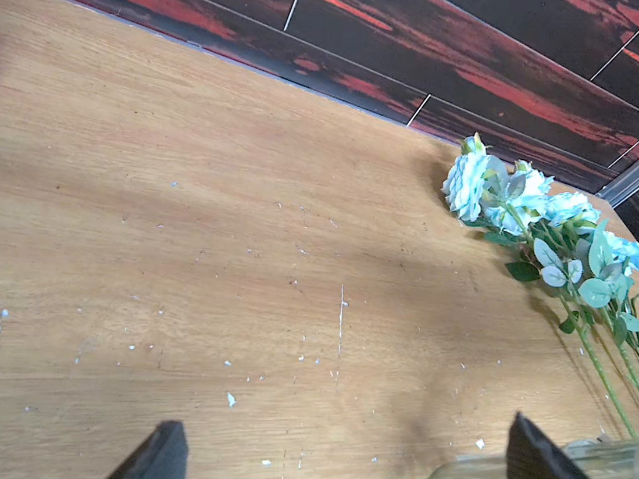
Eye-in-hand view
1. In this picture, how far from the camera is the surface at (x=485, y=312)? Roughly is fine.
0.39 metres
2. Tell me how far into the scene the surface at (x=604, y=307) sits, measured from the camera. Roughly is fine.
0.45 metres
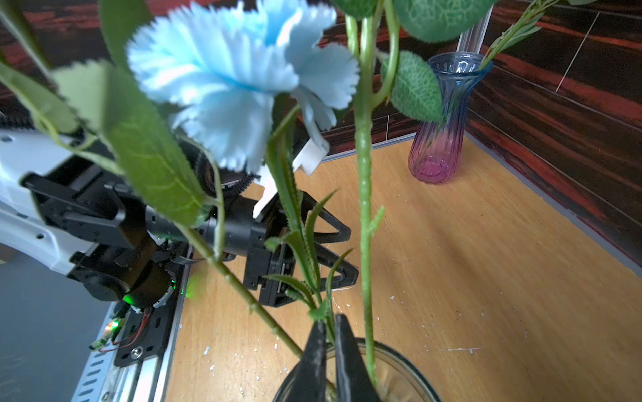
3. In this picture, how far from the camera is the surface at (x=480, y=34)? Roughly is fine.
0.52 metres
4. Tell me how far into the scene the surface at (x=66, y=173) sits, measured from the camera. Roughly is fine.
0.19 metres
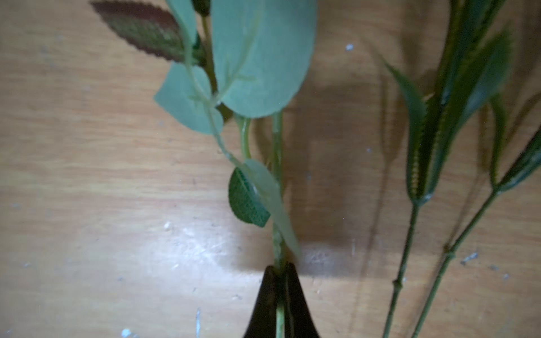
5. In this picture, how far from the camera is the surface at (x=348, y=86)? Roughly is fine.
0.08 metres
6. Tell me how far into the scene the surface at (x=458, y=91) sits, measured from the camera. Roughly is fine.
0.08 metres
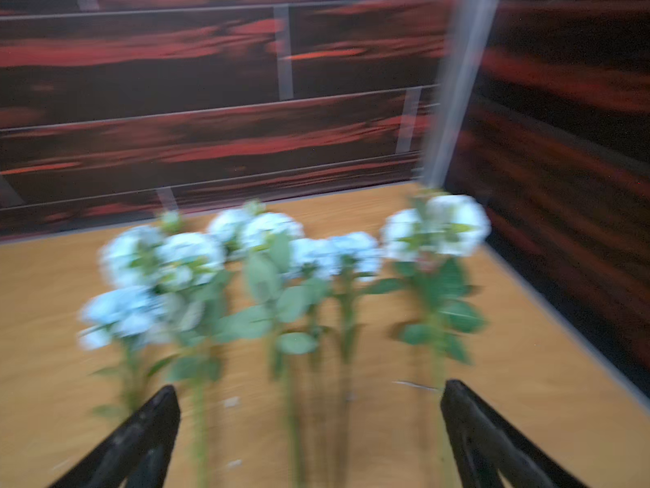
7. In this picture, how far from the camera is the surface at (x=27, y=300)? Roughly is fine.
0.32 metres
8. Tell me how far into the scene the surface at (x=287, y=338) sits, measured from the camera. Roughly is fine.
0.26 metres
